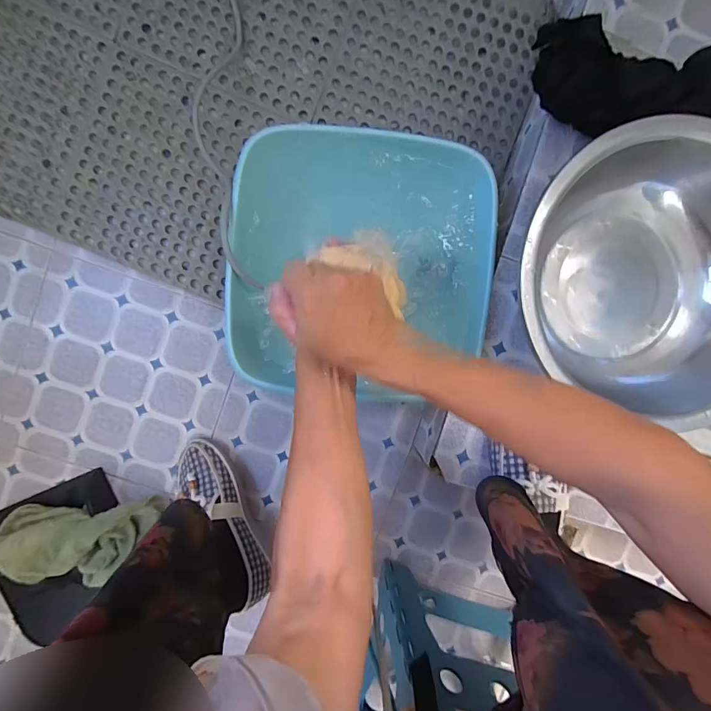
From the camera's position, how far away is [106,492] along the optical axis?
0.599m

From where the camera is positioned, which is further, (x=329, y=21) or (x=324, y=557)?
(x=329, y=21)

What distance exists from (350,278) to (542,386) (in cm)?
17.1

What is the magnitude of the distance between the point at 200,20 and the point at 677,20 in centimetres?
63.9

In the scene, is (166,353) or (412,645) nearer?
(412,645)

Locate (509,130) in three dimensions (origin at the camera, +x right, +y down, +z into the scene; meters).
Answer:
(0.233, -0.342, 0.572)

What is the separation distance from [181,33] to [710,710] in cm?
81.2

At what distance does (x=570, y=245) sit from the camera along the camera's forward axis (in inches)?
19.25

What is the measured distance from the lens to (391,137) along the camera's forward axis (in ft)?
1.552

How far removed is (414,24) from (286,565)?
705 millimetres

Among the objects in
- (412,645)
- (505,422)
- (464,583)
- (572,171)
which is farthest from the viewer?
(464,583)

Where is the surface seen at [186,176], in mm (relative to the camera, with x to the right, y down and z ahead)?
(-248, -264, 568)

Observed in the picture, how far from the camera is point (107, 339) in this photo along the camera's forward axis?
591mm

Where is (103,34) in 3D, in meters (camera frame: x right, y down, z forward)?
(-0.359, -0.458, 0.552)

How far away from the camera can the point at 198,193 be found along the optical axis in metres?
0.570

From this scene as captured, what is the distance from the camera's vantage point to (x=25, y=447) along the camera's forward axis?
602 mm

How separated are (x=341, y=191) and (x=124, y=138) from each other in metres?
0.340

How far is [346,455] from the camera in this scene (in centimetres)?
33.9

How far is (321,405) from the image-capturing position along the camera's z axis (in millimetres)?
352

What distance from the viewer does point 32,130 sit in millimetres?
557

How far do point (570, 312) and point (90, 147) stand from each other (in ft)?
2.347

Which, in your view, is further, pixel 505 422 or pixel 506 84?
pixel 506 84

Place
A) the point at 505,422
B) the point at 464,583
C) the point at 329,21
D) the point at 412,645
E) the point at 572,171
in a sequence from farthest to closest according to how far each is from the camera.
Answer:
the point at 464,583, the point at 329,21, the point at 412,645, the point at 572,171, the point at 505,422
